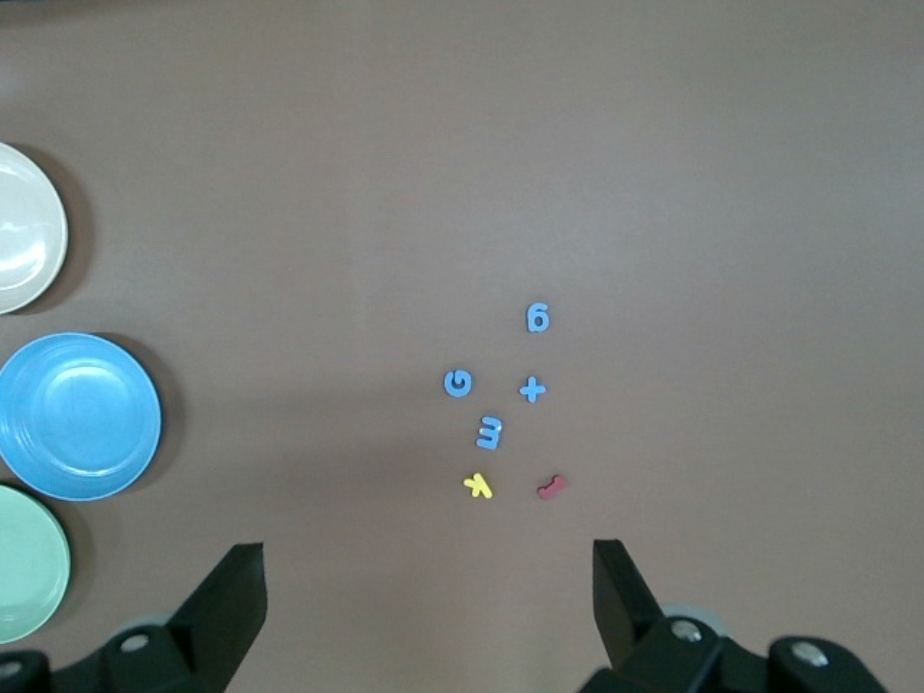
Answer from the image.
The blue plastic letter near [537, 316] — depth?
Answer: around 65.0 centimetres
